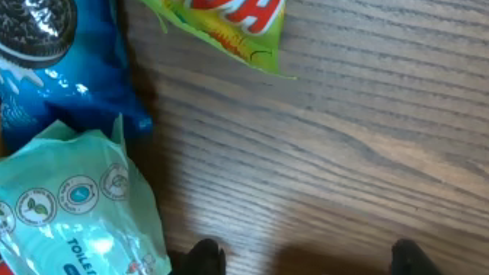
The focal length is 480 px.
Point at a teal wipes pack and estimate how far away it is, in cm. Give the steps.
Location: (63, 200)
Edge pixels: (4, 258), (125, 155)
Span in pixels = √((125 - 4)² + (258 - 155)²) = 159 px
True span ≈ 5.9 cm
Distance = focal length × true span / span in pixels = 480 × 5.9 / 159 = 17.8 cm
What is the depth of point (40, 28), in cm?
16.5
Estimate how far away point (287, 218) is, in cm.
23.9
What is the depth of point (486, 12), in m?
0.21
